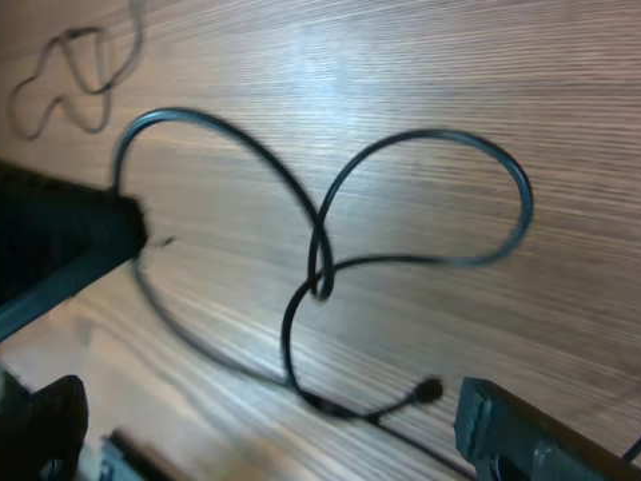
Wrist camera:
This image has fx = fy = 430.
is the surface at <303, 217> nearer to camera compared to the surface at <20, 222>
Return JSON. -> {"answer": false}
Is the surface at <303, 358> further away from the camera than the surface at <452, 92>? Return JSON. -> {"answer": true}
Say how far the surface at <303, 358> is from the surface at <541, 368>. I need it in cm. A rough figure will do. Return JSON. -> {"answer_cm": 16}
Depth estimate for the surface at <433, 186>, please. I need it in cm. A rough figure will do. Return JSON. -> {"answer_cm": 28}
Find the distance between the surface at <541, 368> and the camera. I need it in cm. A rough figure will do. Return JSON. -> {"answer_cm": 25}
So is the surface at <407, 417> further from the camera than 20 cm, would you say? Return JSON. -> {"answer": true}
